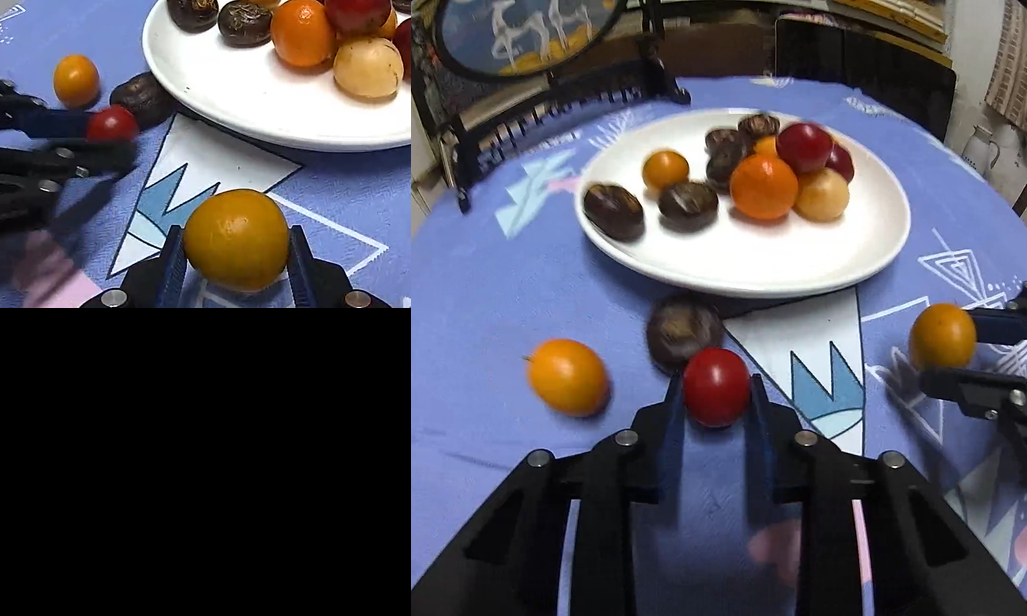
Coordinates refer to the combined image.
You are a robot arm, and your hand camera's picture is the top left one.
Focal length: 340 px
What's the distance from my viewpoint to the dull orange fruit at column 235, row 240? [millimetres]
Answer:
The dull orange fruit at column 235, row 240 sits about 102 mm away.
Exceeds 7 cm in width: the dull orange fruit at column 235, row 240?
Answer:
No
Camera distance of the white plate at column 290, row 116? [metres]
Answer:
The depth is 0.192 m.
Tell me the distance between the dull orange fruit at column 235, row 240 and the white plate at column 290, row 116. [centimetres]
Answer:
Somewhere around 10.6 cm.
